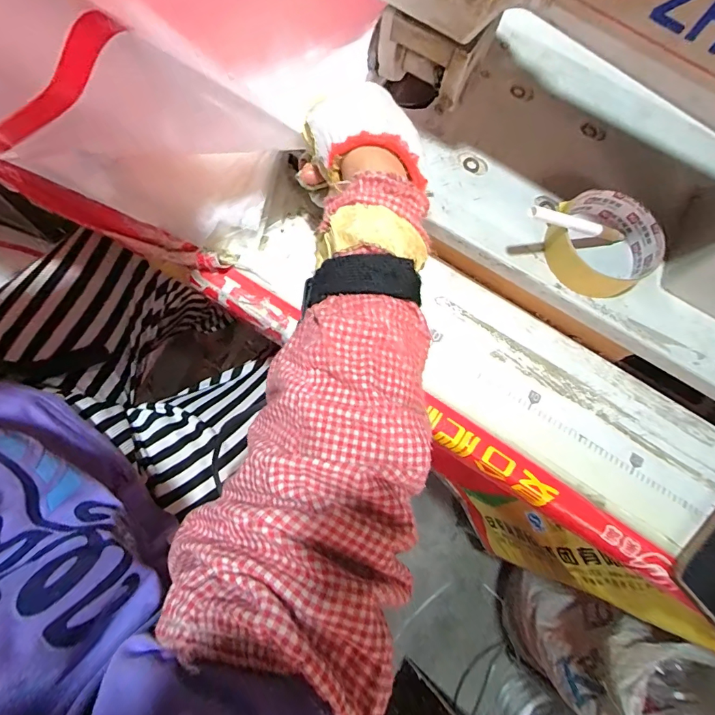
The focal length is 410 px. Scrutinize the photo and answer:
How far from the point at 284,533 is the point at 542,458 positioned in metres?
0.257

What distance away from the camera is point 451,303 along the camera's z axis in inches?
14.92

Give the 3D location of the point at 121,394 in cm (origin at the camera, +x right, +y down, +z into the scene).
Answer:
(-27.9, 4.4, 48.8)

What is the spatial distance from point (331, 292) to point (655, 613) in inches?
20.57

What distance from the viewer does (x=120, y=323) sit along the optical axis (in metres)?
0.484

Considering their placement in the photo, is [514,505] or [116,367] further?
[514,505]

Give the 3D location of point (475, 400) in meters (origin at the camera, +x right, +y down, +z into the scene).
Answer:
(0.100, 0.037, 0.353)

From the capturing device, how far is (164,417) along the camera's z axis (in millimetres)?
444

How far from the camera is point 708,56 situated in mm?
212

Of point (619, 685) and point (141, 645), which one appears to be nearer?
point (141, 645)

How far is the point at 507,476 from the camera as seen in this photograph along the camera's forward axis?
341 millimetres

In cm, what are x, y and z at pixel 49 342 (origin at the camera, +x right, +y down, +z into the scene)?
(-31.6, -1.6, 42.4)

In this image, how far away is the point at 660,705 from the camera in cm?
61.5

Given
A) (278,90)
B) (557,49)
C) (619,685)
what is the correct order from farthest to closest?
(619,685) > (557,49) > (278,90)

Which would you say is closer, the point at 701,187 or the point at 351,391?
the point at 351,391

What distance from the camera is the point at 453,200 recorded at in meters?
0.346

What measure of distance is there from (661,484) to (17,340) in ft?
1.996

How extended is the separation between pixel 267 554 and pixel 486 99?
411 millimetres

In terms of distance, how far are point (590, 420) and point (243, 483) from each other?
30.6 cm

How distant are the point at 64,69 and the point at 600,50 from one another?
29.7 centimetres

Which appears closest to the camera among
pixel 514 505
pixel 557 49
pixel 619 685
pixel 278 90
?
pixel 278 90

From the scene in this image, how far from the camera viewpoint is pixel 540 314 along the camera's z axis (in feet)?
1.270

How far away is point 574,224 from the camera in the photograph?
30.5 cm
